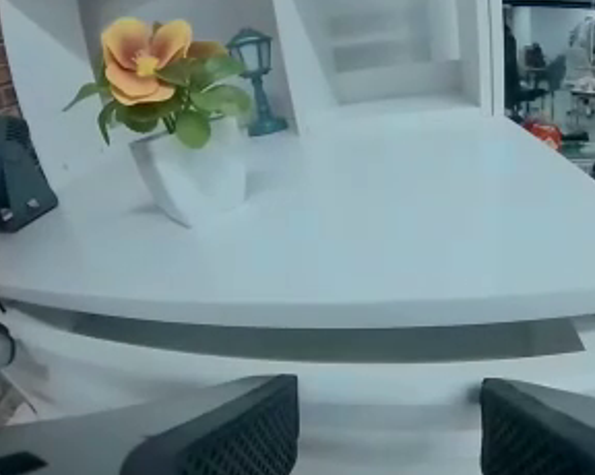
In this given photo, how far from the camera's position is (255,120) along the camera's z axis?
56.4cm

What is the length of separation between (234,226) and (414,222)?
0.392 feet

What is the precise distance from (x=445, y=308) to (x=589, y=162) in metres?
1.220

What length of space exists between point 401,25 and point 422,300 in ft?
2.330

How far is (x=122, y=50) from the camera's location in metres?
0.156

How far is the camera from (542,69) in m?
0.783

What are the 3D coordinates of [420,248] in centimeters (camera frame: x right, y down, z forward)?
(5.7, 0.6, 13.9)

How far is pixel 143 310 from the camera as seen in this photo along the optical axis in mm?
172

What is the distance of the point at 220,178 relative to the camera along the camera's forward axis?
0.748 ft

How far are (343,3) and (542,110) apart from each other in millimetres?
839

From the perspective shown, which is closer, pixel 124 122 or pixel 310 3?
pixel 124 122

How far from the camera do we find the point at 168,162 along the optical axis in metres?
0.203

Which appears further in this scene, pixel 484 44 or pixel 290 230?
pixel 484 44

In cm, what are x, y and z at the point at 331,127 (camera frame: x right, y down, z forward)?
(4.7, -16.9, 46.4)

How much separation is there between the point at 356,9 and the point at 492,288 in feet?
2.402

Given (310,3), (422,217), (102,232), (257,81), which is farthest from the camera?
(257,81)

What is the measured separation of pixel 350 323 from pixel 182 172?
0.150m

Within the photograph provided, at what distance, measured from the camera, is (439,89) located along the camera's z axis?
54.1 centimetres

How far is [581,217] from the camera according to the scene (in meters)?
0.119

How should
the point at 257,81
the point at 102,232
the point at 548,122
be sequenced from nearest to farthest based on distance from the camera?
the point at 102,232
the point at 257,81
the point at 548,122

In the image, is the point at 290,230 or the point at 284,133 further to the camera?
the point at 284,133

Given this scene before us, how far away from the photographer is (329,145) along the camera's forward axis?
359 mm

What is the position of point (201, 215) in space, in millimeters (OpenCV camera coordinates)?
(-69, -15, 231)
